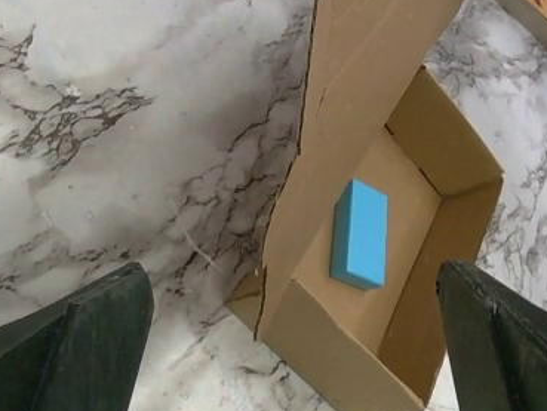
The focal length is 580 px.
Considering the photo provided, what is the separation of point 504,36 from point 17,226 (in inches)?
19.40

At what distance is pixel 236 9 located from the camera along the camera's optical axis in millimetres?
336

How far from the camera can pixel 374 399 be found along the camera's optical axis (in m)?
0.268

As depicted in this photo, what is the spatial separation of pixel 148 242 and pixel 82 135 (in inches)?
2.12

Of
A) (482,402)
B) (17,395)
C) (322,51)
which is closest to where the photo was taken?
(17,395)

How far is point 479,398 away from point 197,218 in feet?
0.612

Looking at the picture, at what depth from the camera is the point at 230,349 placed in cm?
26.9

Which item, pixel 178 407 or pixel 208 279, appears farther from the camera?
pixel 208 279

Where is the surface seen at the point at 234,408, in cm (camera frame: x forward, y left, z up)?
(26.2, 1.7, -9.1)

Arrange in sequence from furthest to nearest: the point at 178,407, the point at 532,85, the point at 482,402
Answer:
the point at 532,85
the point at 178,407
the point at 482,402

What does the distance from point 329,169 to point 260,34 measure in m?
0.155

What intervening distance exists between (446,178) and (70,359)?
12.81 inches

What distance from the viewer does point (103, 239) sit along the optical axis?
0.248m

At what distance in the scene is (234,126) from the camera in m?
0.310

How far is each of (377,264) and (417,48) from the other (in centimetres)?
11.8

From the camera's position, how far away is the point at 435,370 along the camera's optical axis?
27.6cm

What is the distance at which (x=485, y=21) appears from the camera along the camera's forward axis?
53.8cm

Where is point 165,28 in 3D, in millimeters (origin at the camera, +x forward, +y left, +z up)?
(300, 55, 90)

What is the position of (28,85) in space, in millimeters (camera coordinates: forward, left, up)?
(248, 101, 50)

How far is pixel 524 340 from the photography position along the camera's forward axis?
0.089 meters

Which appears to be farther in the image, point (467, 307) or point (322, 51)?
point (322, 51)

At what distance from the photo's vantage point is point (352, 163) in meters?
0.255
